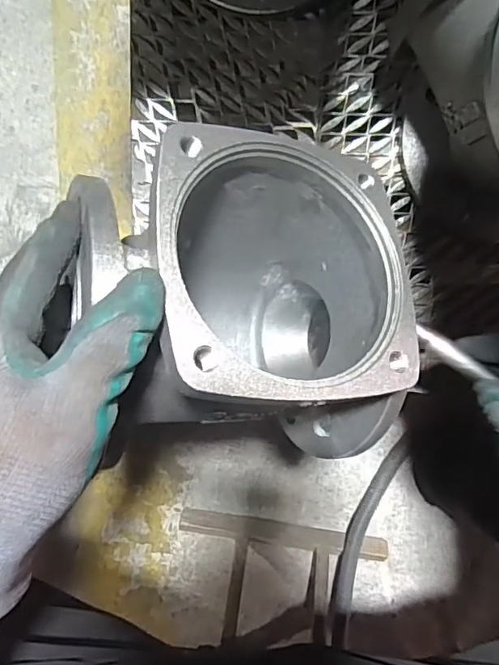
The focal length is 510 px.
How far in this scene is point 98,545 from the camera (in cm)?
77.0

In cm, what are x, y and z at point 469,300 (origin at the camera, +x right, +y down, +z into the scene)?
(21.0, -3.1, 49.3)

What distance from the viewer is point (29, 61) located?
0.652 meters

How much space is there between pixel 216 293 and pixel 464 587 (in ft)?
2.073

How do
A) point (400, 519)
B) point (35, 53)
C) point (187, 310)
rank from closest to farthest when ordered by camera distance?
point (187, 310) → point (35, 53) → point (400, 519)

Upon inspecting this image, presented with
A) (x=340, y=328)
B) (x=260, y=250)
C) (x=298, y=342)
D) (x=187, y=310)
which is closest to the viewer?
(x=187, y=310)

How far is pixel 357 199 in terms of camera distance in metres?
0.315

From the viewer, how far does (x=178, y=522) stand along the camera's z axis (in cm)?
75.2

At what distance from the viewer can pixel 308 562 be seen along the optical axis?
2.498 feet

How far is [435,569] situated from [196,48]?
2.453 feet

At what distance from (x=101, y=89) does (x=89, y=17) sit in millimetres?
86

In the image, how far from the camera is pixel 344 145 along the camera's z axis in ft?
1.530

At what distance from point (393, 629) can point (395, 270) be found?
2.342ft

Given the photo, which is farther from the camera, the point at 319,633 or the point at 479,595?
the point at 479,595

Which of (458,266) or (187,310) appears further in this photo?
(458,266)

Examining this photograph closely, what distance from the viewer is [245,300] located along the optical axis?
42.3 cm

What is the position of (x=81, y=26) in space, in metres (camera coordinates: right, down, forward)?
(-0.213, -0.388, 0.642)

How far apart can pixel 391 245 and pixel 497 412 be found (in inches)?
5.50

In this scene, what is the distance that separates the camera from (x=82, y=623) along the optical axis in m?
0.396

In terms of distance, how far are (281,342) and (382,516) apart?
442 mm

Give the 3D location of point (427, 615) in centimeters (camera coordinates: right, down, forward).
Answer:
(26.7, 42.6, 78.1)

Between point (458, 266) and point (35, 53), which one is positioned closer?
point (458, 266)

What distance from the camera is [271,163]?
30.5cm
